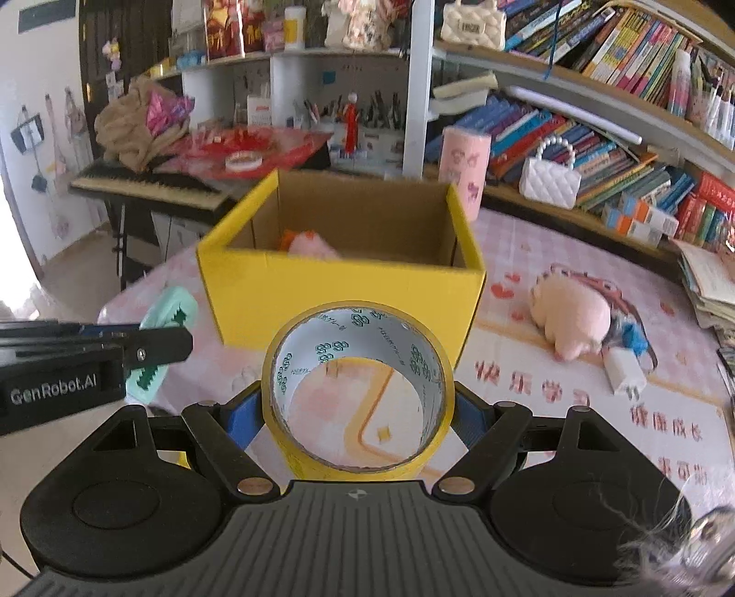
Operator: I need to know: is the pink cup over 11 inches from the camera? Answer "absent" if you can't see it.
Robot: yes
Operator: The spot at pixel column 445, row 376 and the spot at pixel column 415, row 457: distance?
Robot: about 1.3 inches
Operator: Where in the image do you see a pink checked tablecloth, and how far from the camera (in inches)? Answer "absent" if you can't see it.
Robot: column 567, row 386, 12.2 inches
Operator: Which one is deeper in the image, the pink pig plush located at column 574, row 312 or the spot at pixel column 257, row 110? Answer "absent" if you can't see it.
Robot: the spot at pixel column 257, row 110
